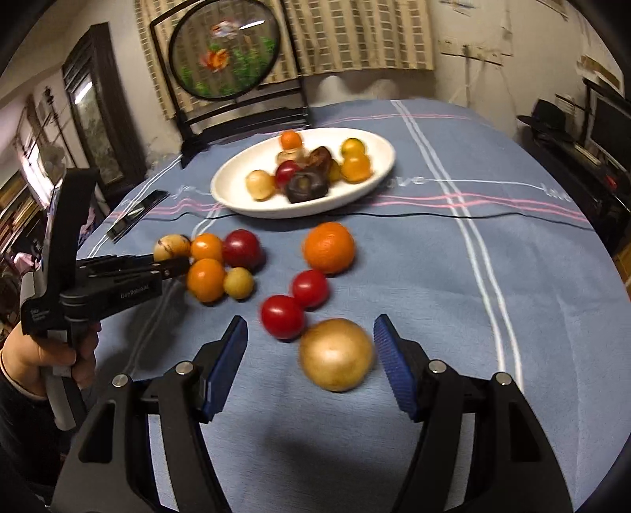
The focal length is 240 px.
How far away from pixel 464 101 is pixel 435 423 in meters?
1.28

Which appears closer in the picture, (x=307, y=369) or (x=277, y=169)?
(x=307, y=369)

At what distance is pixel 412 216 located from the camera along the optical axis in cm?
23.0

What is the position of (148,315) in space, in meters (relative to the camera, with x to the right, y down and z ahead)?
(-0.176, 0.062, 0.212)

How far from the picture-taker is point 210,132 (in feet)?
1.80

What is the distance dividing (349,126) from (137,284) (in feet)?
1.56

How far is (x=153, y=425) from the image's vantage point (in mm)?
126

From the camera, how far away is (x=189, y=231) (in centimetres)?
29.4

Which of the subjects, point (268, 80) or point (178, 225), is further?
point (268, 80)

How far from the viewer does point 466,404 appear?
5.8 cm

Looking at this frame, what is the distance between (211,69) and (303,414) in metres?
0.67

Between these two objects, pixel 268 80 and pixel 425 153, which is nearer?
pixel 425 153

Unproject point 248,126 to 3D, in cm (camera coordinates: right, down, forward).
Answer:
(-16.2, -33.0, 53.4)

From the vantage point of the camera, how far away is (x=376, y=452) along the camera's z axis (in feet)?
0.34

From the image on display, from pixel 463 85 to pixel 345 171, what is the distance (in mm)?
1087

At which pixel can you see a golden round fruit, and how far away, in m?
[336,354], 0.126 m

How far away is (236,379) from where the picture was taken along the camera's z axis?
0.501ft

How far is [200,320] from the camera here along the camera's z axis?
0.20 m
